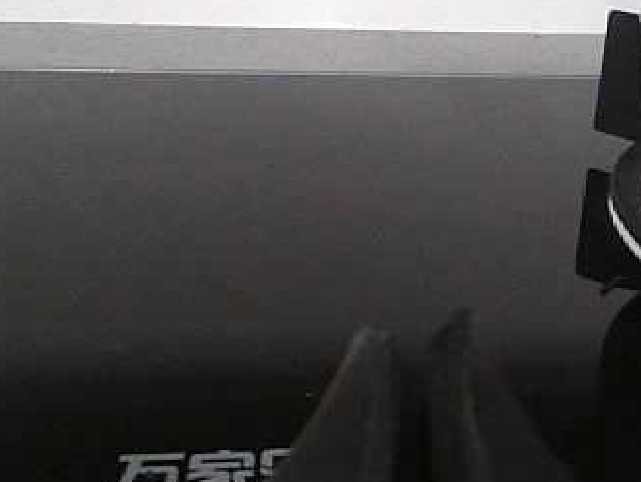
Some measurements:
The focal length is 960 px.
Q: How much extra depth does the point at (x=357, y=352) have over the point at (x=505, y=449) (inches)? A rough figure will do. Format: JSON
A: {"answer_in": 1}
Q: How much extra depth does the point at (x=206, y=20) have over the point at (x=217, y=469) (inches)? A rough figure will do. Format: JSON
A: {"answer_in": 12}
Q: How much extra depth does the point at (x=373, y=12) have over the point at (x=336, y=455) (inches)? A rough figure will do. Format: JSON
A: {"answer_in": 18}
Q: What's the camera's distance to the point at (x=79, y=30) (inches)? A rough figure will do. Format: JSON
A: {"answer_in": 21}
Q: From the point at (x=357, y=352), how far is the point at (x=373, y=12) (inches)? A rough figure will do. Format: JSON
A: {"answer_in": 18}
Q: How far do you reckon the point at (x=217, y=469) is from the point at (x=336, y=455) (inches)? A rough figure will do. Format: JSON
A: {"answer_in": 6}
